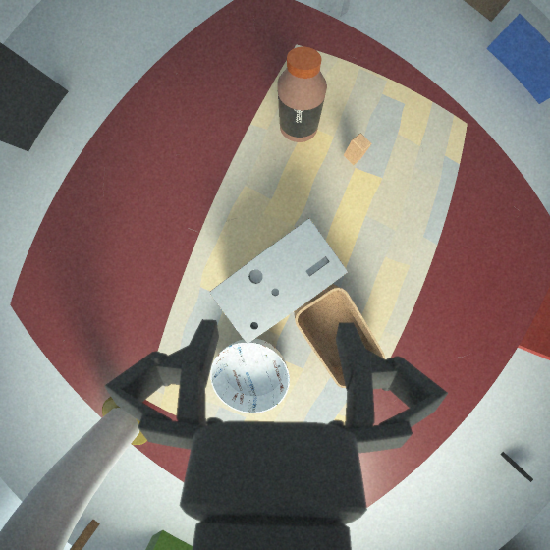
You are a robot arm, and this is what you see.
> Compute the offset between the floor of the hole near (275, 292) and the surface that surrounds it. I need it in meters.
around 0.007 m
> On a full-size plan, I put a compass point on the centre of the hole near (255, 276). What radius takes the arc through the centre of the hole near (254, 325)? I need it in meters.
around 0.047 m
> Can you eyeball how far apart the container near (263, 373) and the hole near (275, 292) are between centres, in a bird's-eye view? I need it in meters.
around 0.111 m
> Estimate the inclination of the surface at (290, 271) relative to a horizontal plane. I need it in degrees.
around 0 degrees
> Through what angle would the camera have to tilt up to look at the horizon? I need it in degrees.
around 86 degrees
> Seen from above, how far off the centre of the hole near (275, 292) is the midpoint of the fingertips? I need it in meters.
around 0.007 m
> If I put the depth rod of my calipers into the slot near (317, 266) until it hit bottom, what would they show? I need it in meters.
around 0.007 m
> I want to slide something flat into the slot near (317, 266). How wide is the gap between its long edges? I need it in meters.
around 0.007 m
